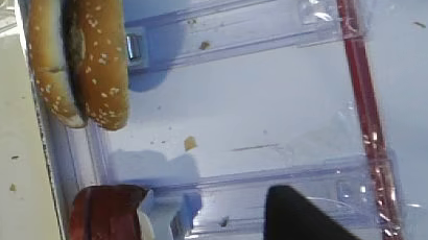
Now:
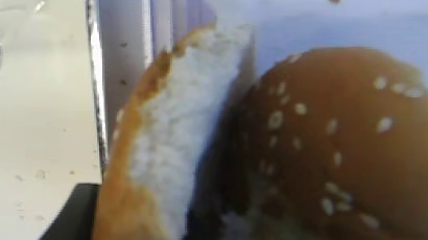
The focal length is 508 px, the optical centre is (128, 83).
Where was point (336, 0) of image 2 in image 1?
out of view
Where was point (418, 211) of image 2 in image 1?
out of view
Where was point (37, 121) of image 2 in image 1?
[3, 71]
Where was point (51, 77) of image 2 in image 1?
[7, 43]
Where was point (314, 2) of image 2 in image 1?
out of view
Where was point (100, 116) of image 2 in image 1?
hidden
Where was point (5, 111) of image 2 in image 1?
out of view
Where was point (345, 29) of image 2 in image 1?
out of view
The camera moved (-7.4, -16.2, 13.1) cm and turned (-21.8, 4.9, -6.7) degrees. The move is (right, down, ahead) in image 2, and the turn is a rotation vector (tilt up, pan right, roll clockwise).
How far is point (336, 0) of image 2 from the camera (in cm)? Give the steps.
In image 1: out of view, so can't triangulate
Estimated depth: about 14.2 cm
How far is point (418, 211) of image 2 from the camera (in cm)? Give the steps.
In image 1: out of view, so can't triangulate
Estimated depth: about 8.3 cm
